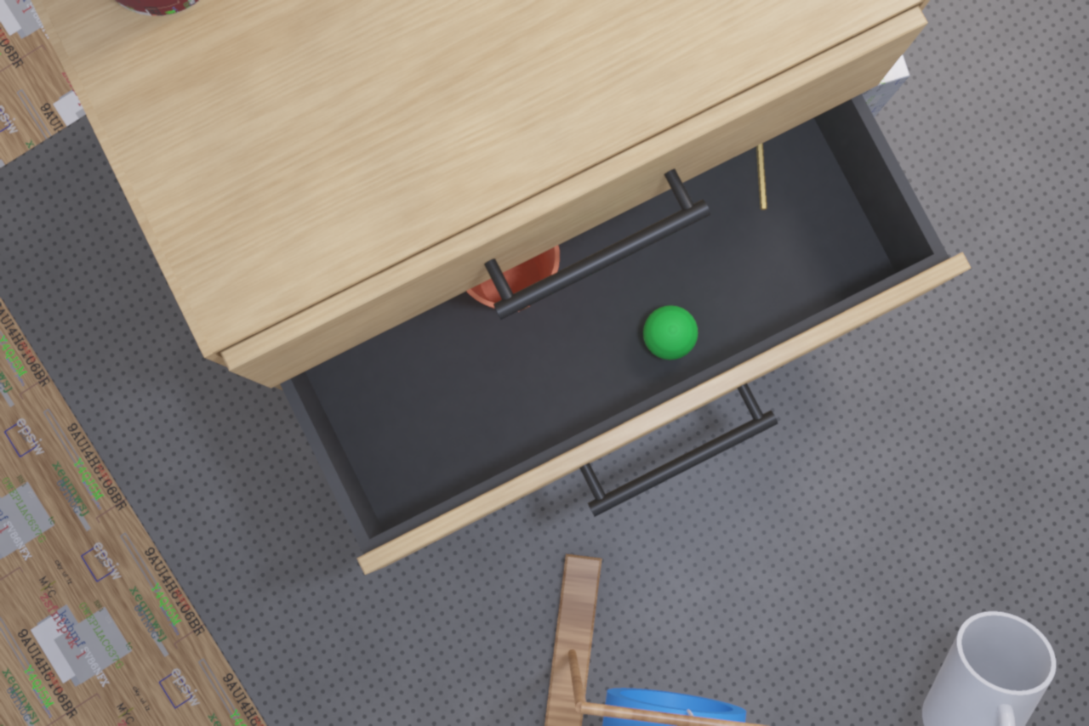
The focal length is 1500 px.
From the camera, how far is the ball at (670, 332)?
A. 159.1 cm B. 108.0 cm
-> B
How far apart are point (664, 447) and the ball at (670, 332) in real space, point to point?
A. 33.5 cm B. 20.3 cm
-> B
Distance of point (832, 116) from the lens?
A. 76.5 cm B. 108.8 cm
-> B
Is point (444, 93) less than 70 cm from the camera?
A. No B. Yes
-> A
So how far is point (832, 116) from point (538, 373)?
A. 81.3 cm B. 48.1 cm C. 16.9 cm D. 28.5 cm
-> D
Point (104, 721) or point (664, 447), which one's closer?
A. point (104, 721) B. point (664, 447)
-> B
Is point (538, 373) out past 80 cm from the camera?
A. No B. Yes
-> B
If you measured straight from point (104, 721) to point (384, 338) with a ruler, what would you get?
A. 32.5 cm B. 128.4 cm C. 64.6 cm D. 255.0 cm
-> B
